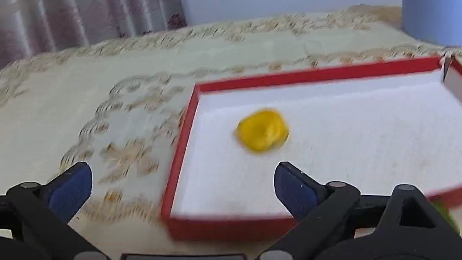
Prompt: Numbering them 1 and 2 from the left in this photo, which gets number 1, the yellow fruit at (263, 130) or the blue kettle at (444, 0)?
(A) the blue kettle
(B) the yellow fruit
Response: B

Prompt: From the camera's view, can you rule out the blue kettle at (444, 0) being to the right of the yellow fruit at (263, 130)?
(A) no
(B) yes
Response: A

